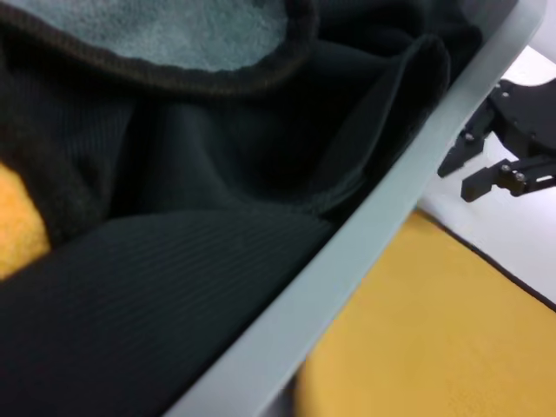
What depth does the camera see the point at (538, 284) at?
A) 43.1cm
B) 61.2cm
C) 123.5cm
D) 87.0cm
A) 43.1cm
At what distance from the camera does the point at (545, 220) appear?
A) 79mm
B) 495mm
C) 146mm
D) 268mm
B) 495mm
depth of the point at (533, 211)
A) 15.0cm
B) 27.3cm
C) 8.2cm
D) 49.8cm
D) 49.8cm
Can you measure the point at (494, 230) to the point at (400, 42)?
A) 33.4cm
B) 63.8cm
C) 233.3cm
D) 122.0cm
A) 33.4cm
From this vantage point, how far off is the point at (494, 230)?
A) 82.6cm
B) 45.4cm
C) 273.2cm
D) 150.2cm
B) 45.4cm
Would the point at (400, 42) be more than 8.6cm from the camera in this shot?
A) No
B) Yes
B) Yes
